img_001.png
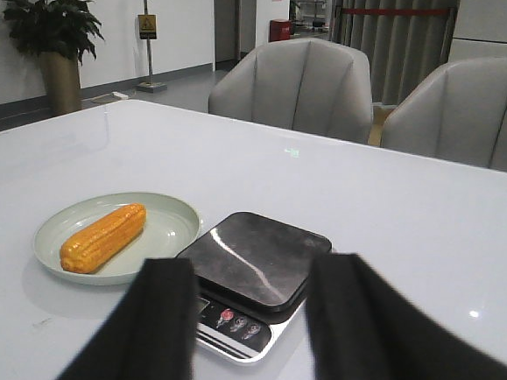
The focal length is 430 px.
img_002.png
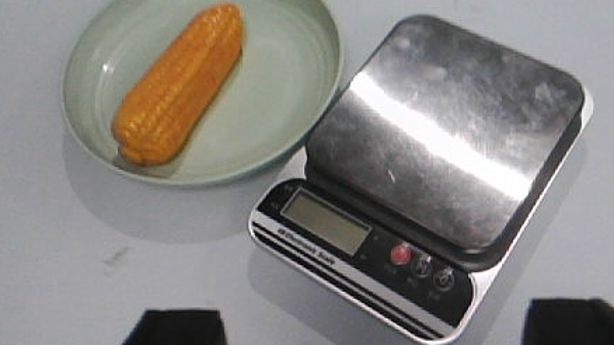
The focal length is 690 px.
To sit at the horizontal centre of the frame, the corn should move right.
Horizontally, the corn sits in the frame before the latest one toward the left.
